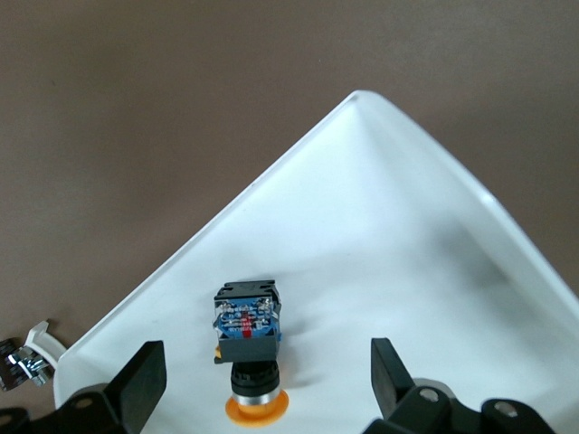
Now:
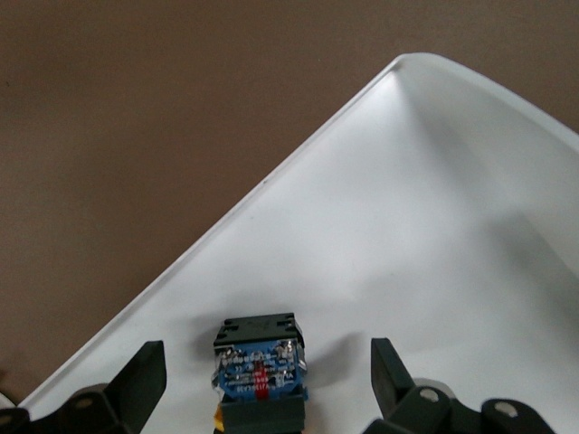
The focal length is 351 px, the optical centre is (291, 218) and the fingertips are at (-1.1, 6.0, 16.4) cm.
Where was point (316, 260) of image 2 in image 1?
[292, 241]
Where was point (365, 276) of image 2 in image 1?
[329, 254]
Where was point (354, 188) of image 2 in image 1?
[321, 190]
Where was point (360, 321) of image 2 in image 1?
[324, 286]
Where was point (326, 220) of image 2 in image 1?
[300, 212]
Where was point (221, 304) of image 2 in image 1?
[222, 271]
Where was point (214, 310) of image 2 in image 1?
[217, 275]
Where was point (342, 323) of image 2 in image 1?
[311, 287]
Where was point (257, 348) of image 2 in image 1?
[244, 302]
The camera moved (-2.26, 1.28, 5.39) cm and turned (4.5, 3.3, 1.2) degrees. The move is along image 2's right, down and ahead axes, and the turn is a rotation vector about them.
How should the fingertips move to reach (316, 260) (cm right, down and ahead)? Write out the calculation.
Same point in image 1: (292, 241)
Lens distortion: small
Corrected for the turn = (292, 241) rotated by (-4.5, -3.3, -1.2) degrees = (272, 269)
Disparity in x = 272 − 316 = -44 px
Pixels from centre = 272 − 291 = -19 px
Depth = (focal length × move right − pixels from centre × move ahead) ÷ disparity = (351 × (-2.26) − (-19) × 5.39) ÷ (-44) = (-793.26 − (-102.41)) ÷ (-44) = -690.85 ÷ (-44) = 15.7 cm
Right of the camera = (x − centre x) × depth ÷ focal length = (316 − 291) × 15.7 ÷ 351 = 1.1 cm
Down from the camera = (y − centre y) × depth ÷ focal length = (260 − 218) × 15.7 ÷ 351 = 1.9 cm
Offset = (right, down, depth) − fingertips = (1.1, 1.9, 15.7) − (-1.1, 6.0, 16.4) = (2.2, -4.1, -0.7) cm
Would closing now pinch that exact spot? no
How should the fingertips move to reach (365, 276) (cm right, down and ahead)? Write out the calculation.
Same point in image 1: (329, 254)
Lens distortion: small
Corrected for the turn = (329, 254) rotated by (-4.5, -3.3, -1.2) degrees = (310, 281)
Disparity in x = 310 − 365 = -55 px
Pixels from centre = 310 − 291 = 19 px
Depth = (focal length × move right − pixels from centre × move ahead) ÷ disparity = (351 × (-2.26) − 19 × 5.39) ÷ (-55) = (-793.26 − 102.41) ÷ (-55) = -895.67 ÷ (-55) = 16.3 cm
Right of the camera = (x − centre x) × depth ÷ focal length = (365 − 291) × 16.3 ÷ 351 = 3.4 cm
Down from the camera = (y − centre y) × depth ÷ focal length = (276 − 218) × 16.3 ÷ 351 = 2.7 cm
Offset = (right, down, depth) − fingertips = (3.4, 2.7, 16.3) − (-1.1, 6.0, 16.4) = (4.5, -3.3, -0.1) cm
Would closing now pinch that exact spot? no
